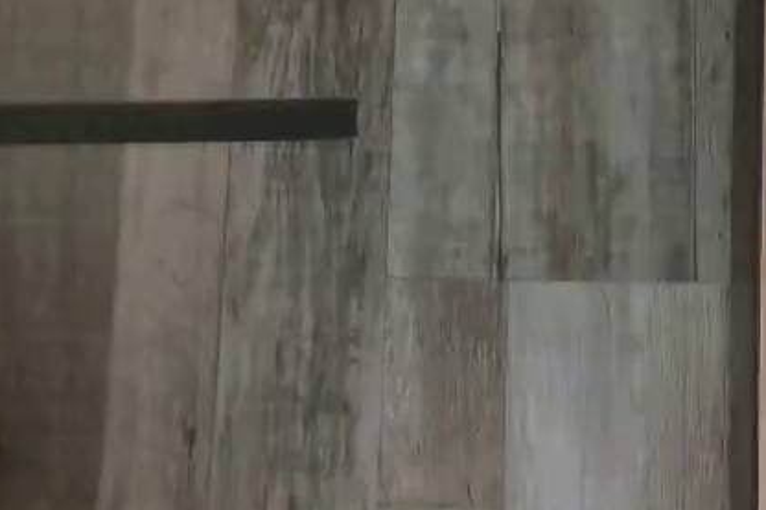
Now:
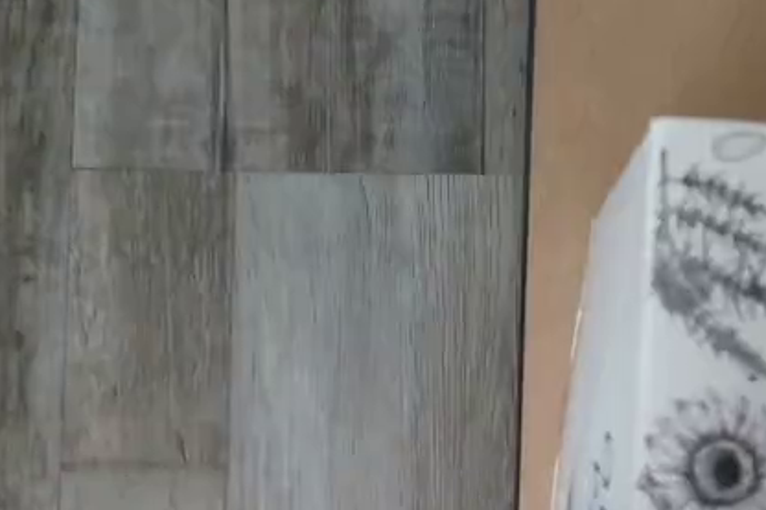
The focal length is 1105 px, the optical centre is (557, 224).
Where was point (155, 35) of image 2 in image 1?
[447, 177]
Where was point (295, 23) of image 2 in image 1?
[551, 167]
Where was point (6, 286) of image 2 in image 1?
[336, 367]
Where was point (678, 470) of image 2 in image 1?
out of view
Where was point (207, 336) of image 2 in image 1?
[487, 406]
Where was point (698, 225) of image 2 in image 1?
out of view
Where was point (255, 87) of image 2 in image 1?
[521, 216]
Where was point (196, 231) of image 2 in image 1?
[478, 325]
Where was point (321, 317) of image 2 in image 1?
[573, 392]
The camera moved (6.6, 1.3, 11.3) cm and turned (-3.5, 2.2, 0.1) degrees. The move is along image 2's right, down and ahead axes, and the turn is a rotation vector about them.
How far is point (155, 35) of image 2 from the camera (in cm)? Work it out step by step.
In image 1: (447, 177)
Lens distortion: small
With the camera's turn undone = (447, 177) rotated by (3.5, -2.2, -0.1) degrees = (403, 109)
Shift in x = 403 − 155 = 248 px
Pixels from centre = 403 − 557 = -154 px
Depth = (focal length × move right − pixels from centre × move ahead) ÷ shift = (1105 × 6.6 − (-154) × 11.3) ÷ 248 = (7293 − (-1740.2)) ÷ 248 = 9033.2 ÷ 248 = 36.4 cm
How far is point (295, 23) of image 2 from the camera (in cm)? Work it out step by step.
In image 1: (551, 167)
Lens distortion: small
With the camera's turn undone = (551, 167) rotated by (3.5, -2.2, -0.1) degrees = (508, 99)
Shift in x = 508 − 295 = 213 px
Pixels from centre = 508 − 557 = -49 px
Depth = (focal length × move right − pixels from centre × move ahead) ÷ shift = (1105 × 6.6 − (-49) × 11.3) ÷ 213 = (7293 − (-553.7)) ÷ 213 = 7846.7 ÷ 213 = 36.8 cm
